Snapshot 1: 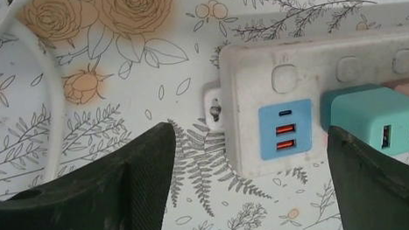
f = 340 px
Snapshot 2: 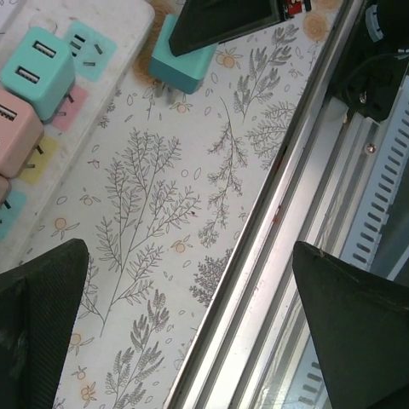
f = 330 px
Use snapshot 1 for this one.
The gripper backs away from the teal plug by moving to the left.
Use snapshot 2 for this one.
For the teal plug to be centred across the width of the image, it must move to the right.
